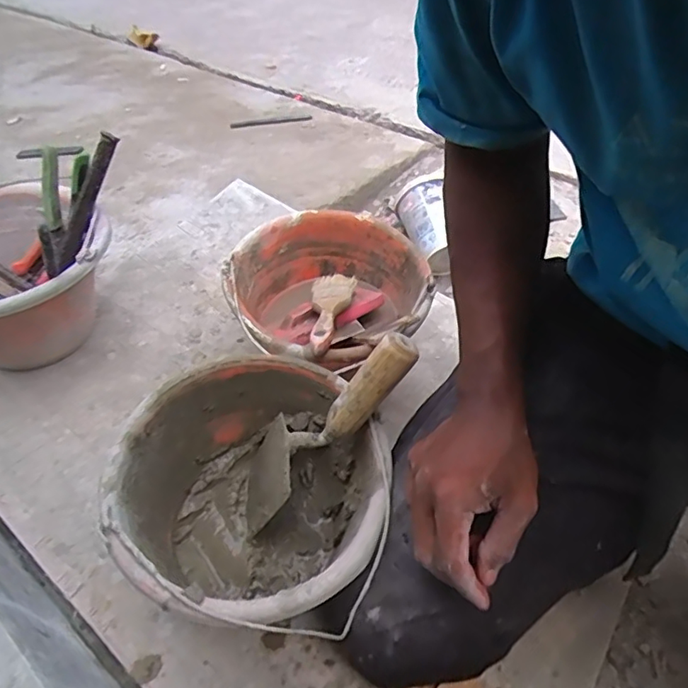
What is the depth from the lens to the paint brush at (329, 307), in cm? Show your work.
Edges: (343, 275), (315, 356)
Real size across the view ≈ 10.2 cm
Size in pixels = √((343 - 315)² + (356 - 275)²) = 86 px
Focal length ≈ 530 px
Distance from the camera = focal length · real size / size in pixels = 530 · 10.2 / 86 = 62.9 cm
